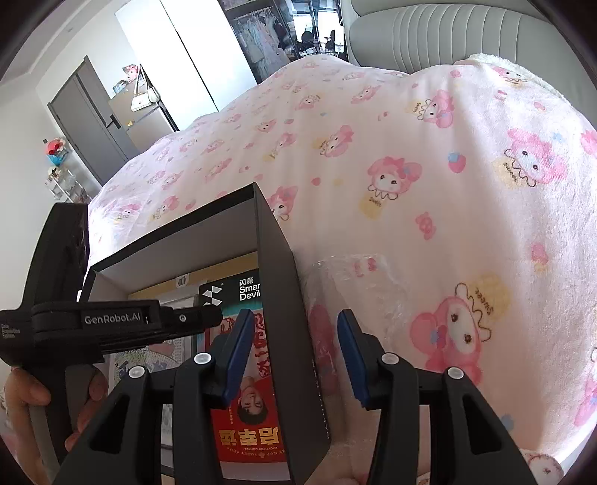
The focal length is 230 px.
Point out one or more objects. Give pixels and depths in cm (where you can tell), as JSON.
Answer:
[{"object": "pink cartoon blanket", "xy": [429, 157], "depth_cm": 23.0}, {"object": "clear plastic wrap", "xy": [358, 284]}]

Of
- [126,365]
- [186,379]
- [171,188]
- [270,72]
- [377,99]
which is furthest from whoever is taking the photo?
[270,72]

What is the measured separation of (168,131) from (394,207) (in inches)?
84.54

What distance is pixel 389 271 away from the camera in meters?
0.206

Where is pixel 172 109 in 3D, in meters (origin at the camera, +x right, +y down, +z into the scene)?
(-1.038, -1.229, 1.455)

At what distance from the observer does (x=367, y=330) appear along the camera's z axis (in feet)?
0.607

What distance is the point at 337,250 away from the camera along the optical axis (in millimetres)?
251

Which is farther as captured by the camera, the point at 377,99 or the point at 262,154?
the point at 262,154

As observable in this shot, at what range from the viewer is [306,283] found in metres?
0.244

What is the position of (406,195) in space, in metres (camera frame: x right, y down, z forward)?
(0.126, -0.067, 0.234)

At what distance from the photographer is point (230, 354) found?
82 millimetres

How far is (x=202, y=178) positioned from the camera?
51.6cm

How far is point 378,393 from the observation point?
0.063 metres

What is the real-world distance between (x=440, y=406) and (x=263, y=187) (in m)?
0.386

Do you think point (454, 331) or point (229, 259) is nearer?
point (454, 331)

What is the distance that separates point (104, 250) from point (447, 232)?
2.344 feet

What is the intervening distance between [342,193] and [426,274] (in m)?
0.160

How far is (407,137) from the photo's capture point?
0.870 feet
